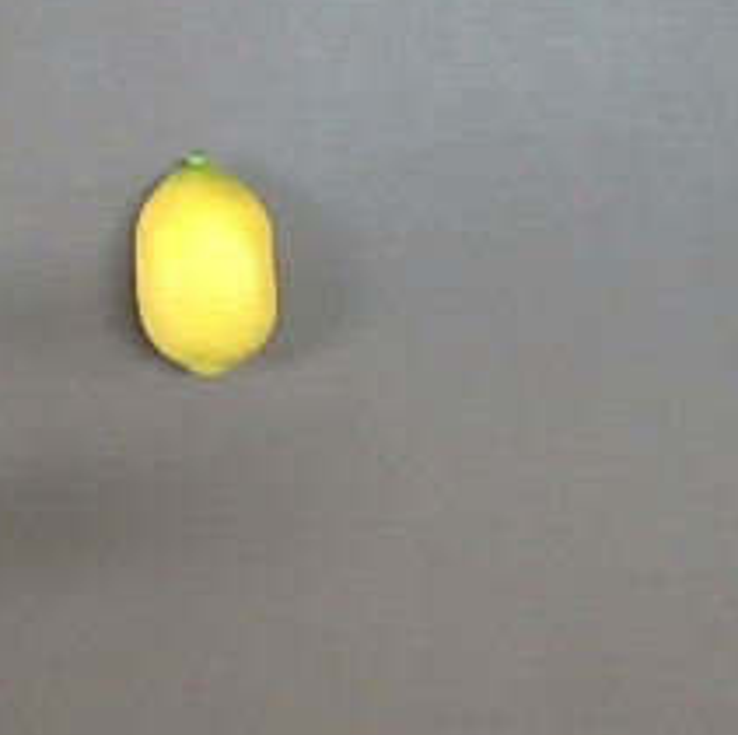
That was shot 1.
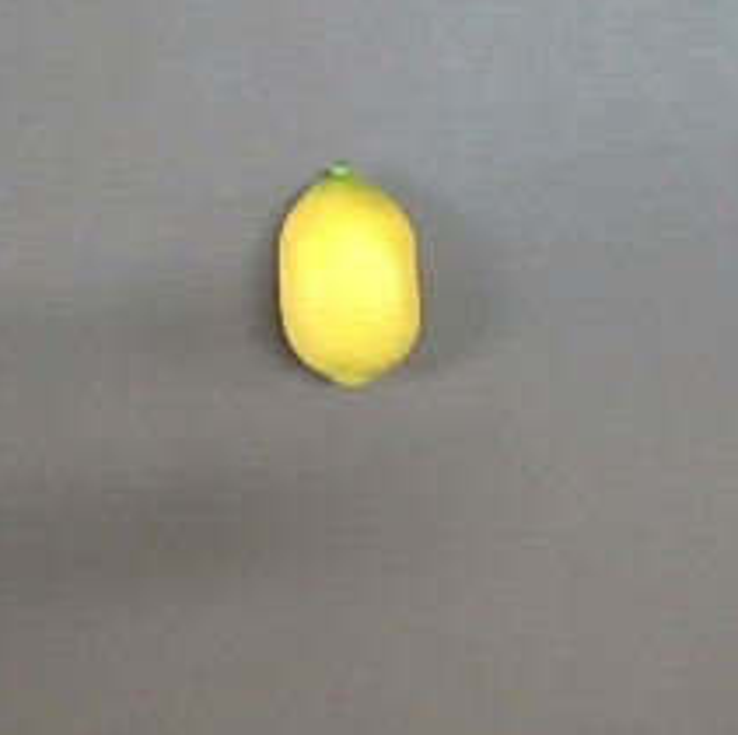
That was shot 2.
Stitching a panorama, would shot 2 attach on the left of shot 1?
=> yes
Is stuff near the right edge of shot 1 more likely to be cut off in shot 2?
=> yes
